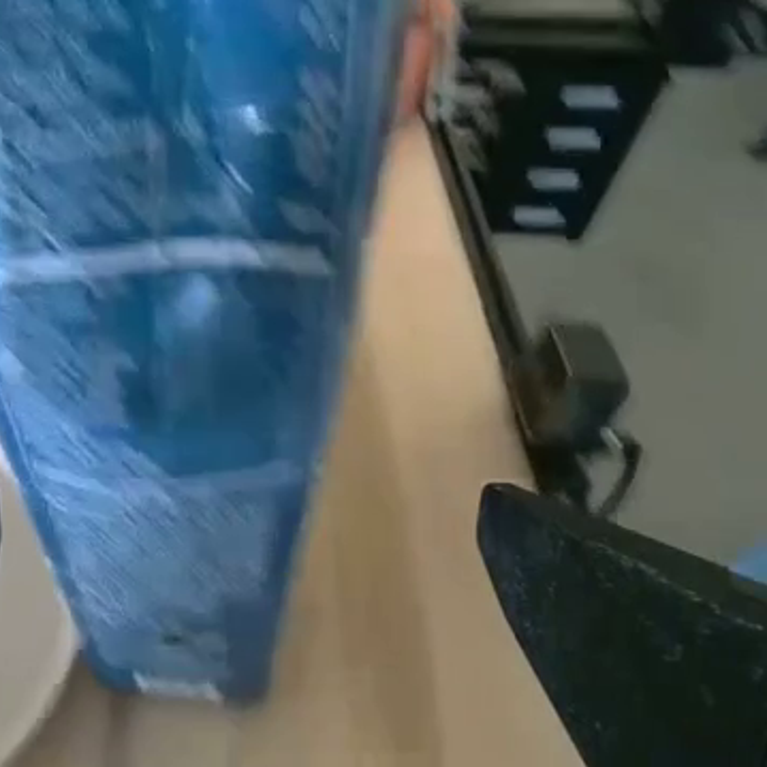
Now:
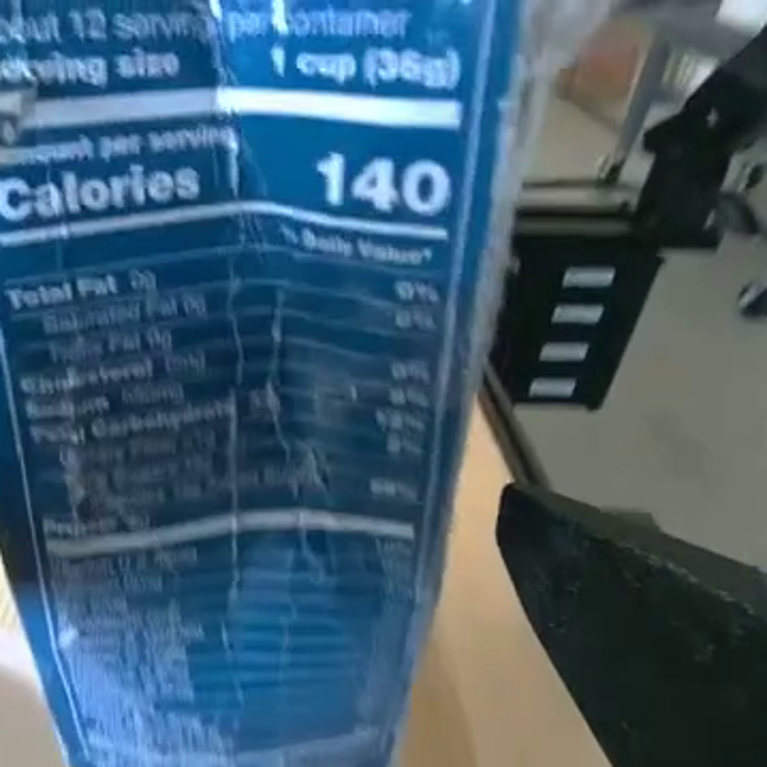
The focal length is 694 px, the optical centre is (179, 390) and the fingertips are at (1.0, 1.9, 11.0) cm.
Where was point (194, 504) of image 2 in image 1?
[117, 229]
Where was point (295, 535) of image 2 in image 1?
[216, 266]
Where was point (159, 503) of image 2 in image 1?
[83, 225]
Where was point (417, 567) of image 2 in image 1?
[330, 296]
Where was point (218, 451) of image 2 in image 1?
[139, 172]
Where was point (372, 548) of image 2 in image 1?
[291, 281]
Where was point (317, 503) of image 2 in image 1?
[235, 230]
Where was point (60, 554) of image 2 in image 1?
out of view
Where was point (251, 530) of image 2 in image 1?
[172, 260]
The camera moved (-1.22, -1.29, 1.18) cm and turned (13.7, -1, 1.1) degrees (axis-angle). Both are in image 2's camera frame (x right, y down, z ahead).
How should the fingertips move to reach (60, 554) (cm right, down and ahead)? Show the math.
In image 1: out of view, so can't triangulate
Depth by eye: about 10.3 cm
Right of the camera = (x - centre x) * depth / focal length = (60 - 179) * 10.3 / 694 = -1.8 cm
Down from the camera = (y - centre y) * depth / focal length = (554 - 390) * 10.3 / 694 = 2.4 cm
Offset = (right, down, depth) - fingertips = (-1.8, 2.4, 10.3) - (1.0, 1.9, 11.0) = (-2.8, 0.5, -0.7) cm
Between the fingers? maybe
